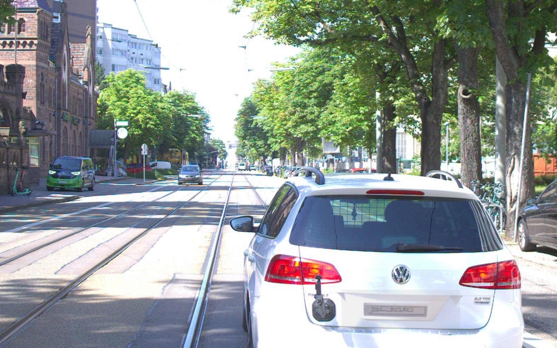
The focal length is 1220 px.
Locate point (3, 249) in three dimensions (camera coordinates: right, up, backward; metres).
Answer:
(-4.54, -1.24, -20.21)

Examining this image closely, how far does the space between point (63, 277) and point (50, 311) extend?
3289 millimetres

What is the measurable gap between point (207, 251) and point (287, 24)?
84.4ft

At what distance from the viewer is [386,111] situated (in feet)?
185

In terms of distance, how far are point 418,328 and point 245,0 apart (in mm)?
42253

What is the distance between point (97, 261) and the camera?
1799 cm

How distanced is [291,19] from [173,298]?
104ft

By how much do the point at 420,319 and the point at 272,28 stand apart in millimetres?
38739

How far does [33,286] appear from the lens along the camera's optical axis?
14.4m

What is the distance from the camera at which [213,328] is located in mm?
11092

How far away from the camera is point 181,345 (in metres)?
10.0

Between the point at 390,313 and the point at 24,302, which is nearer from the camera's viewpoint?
the point at 390,313

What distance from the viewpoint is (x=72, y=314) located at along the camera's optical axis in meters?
11.8

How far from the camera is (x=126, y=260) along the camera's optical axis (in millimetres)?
18281

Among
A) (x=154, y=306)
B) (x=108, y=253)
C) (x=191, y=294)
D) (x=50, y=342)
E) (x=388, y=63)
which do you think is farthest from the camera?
(x=388, y=63)

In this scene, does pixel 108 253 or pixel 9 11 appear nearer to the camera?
pixel 108 253

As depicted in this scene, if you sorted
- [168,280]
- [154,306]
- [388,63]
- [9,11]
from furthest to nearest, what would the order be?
1. [388,63]
2. [9,11]
3. [168,280]
4. [154,306]

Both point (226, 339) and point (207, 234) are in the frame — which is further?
point (207, 234)

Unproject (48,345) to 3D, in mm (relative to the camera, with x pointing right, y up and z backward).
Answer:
(-1851, -1370, -9814)

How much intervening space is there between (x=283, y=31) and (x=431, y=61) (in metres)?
8.09

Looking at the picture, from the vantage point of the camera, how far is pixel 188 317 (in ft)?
38.7

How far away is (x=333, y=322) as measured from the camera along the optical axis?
6786 mm

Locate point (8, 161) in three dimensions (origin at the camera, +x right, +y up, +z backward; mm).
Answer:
(-11311, 526, -51258)
